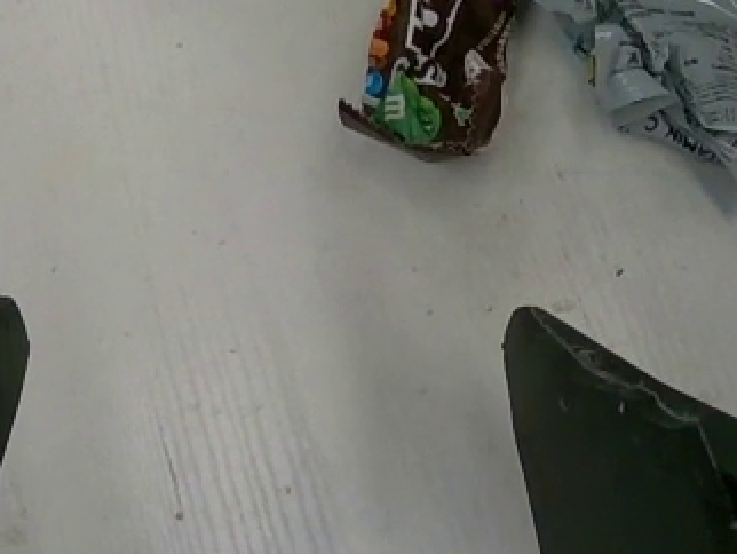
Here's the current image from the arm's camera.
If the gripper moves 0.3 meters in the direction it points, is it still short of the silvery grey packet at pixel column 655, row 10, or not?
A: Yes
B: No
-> B
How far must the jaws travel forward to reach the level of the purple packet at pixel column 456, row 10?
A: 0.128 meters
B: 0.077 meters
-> A
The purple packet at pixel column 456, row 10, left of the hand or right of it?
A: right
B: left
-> A
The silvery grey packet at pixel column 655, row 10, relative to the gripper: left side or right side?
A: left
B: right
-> B
